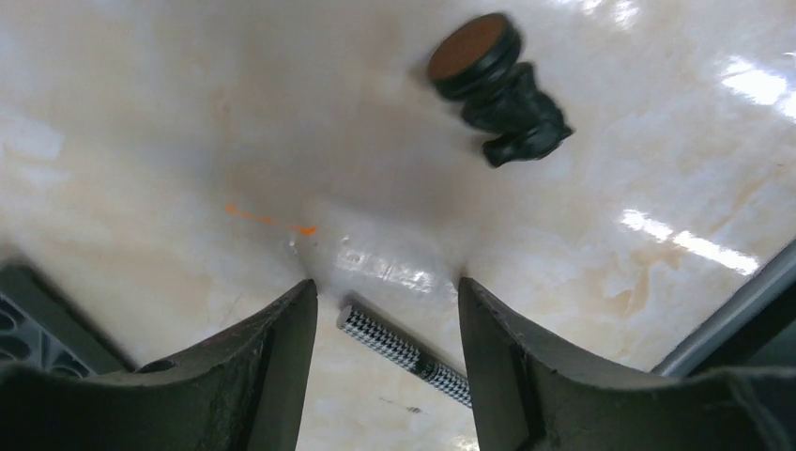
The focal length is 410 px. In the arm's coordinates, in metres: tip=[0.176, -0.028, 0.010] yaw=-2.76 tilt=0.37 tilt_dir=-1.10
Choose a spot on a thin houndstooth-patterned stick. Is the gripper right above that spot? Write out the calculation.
Thin houndstooth-patterned stick: pixel (358, 324)
Spot straight below the gripper: (387, 283)
Gap right in the picture ≈ -0.011 m
Gap up in the picture ≈ -0.014 m
Picture right, in the arm's axes = (cos(yaw), sin(yaw)) = (cos(-2.76), sin(-2.76)) = (-0.928, -0.372)
Picture up, in the arm's axes = (-sin(yaw), cos(yaw)) = (0.372, -0.928)
Move = gap right · picture right + gap up · picture up = -0.011 · (-0.928, -0.372) + (-0.014) · (0.372, -0.928) = (0.005, 0.017) m
New position = tip + move = (0.176, -0.028) + (0.005, 0.017) = (0.181, -0.011) m
Length of the move = √(0.005² + 0.017²) = 0.018 m
Lined up (within 0.02 m)? 0.018 < 0.02, so yes
